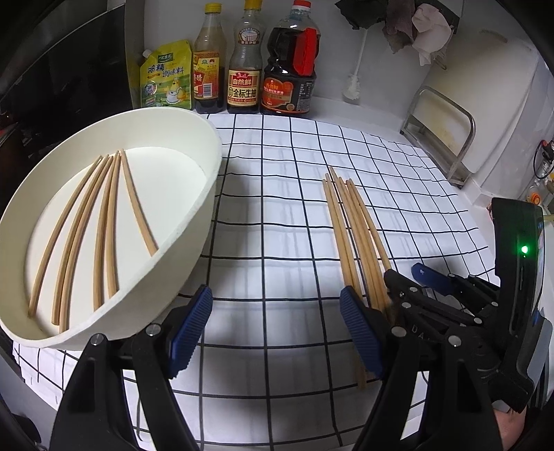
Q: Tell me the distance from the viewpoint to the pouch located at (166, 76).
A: Roughly 0.318 meters
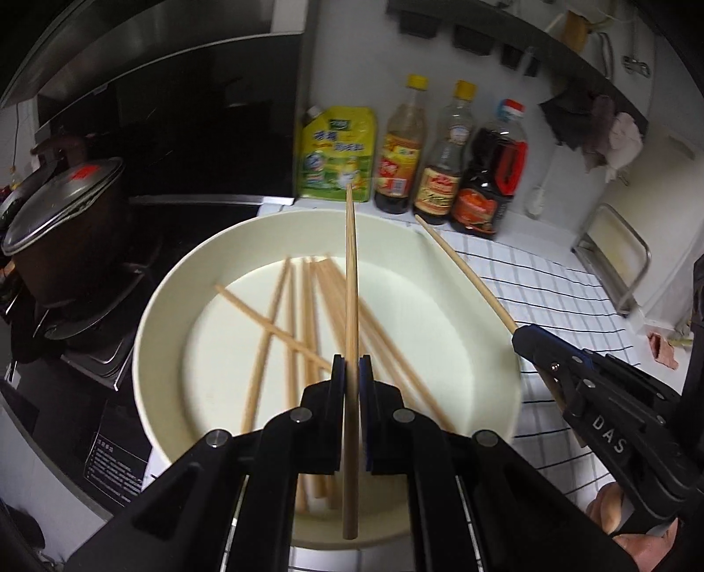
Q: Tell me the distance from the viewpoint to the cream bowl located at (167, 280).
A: Roughly 0.180 meters
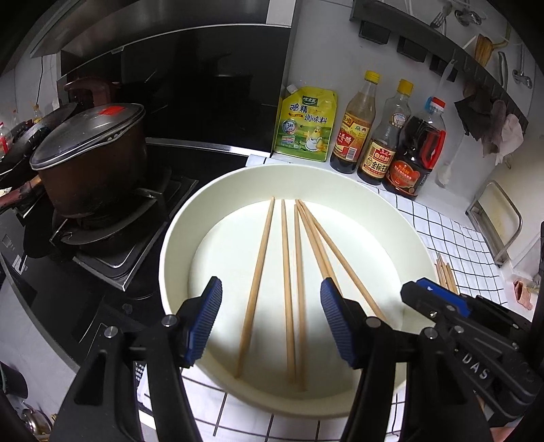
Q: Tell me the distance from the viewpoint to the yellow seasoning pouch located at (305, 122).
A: Roughly 0.426 meters
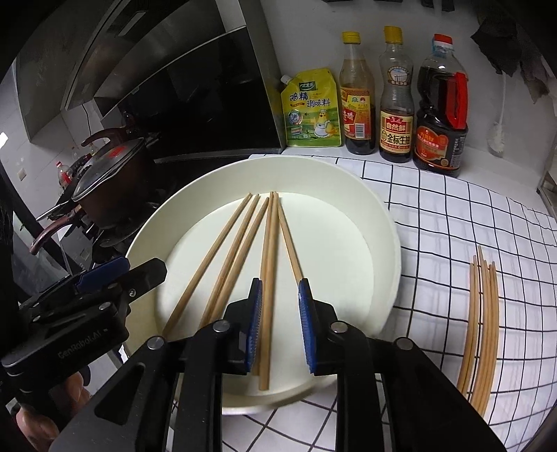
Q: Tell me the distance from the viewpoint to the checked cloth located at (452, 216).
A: Roughly 0.235 meters
